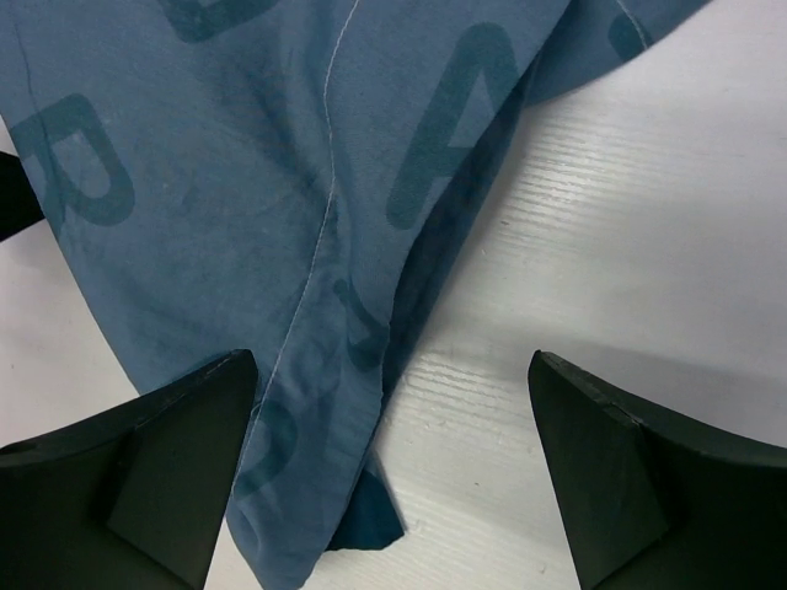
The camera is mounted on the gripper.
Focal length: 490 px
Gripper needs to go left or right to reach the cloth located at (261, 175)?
left
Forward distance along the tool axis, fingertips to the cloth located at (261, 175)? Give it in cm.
roughly 5.7 centimetres
